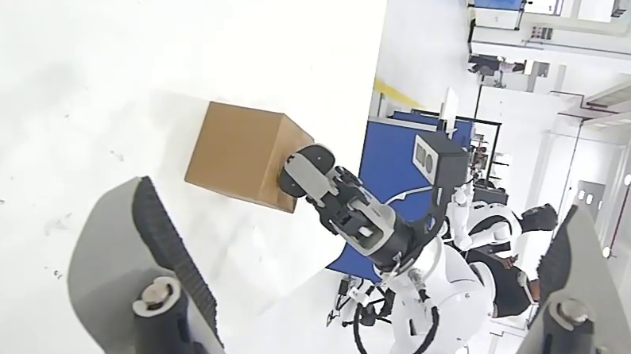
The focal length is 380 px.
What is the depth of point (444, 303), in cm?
40.8
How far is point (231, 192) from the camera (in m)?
0.34
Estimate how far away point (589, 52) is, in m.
5.73
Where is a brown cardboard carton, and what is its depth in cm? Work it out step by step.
Pixel: (241, 149)
Edges: (238, 197), (262, 110)
Size in the image = √((262 - 238)² + (197 - 110)²) = 90 px
Physical size ≈ 8.3 cm
Distance = focal length · physical size / size in the image = 380 · 8.3 / 90 = 35.0 cm
